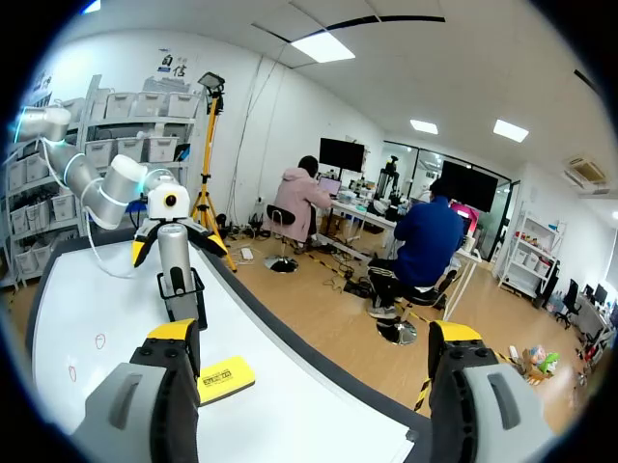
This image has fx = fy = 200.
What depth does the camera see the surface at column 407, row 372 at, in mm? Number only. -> 1049
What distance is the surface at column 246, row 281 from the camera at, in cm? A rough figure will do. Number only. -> 178
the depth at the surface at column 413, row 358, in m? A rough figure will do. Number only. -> 1.18
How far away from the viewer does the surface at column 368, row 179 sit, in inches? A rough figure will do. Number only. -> 211
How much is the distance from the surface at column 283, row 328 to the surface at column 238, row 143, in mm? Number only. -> 2624
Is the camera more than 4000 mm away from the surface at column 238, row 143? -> no
